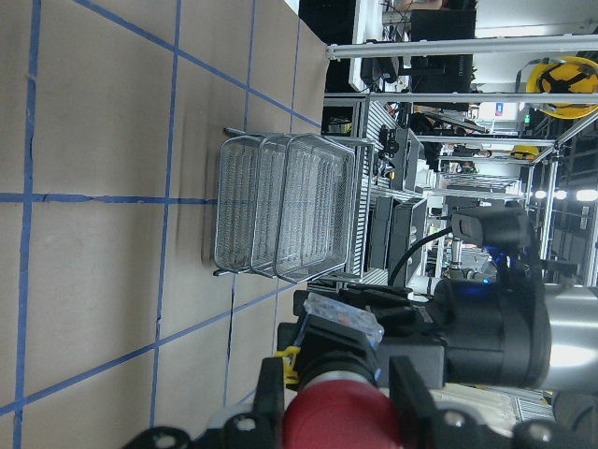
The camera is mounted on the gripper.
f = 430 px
Operator: Tell me the distance between the camera and the spot at (548, 40). Report lengths in millimeters. Leave out the unit.
Robot: 1084
Operator: Estimate how far from the lens the spot at (398, 433) is. Report lengths in millimeters. Leave out the unit.
Robot: 106
Operator: From this vantage point, how far off is the spot at (368, 88) (millimeters)? Leave out the unit.
Robot: 2041
